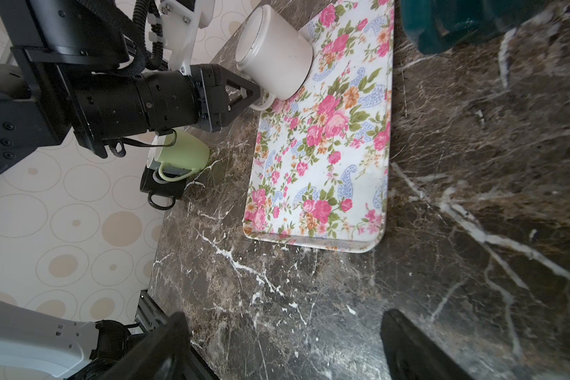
> To grab the dark teal mug at (452, 21) from the side while staying clear of the white mug at (274, 52), approach from its right or left side, camera's view?
Right.
> If the robot visits the dark teal mug at (452, 21) first and then the white mug at (274, 52), which way does it travel between them, right or left?
Left.
> If a flash went off at the camera, which object would its light reach first, the dark teal mug at (452, 21) or the white mug at (274, 52)?
The dark teal mug.
